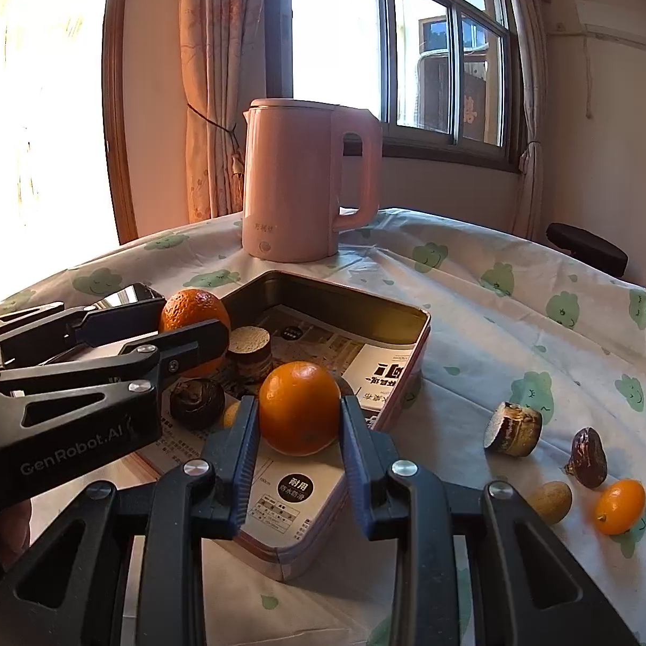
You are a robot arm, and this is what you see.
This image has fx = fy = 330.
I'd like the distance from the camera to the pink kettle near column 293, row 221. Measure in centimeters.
It's 40.4 cm away.

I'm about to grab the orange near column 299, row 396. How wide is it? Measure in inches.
Close to 1.1 in.

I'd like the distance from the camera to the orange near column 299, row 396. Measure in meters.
Approximately 0.110 m.

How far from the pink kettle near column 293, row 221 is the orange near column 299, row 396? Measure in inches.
Straight line: 13.0 in.

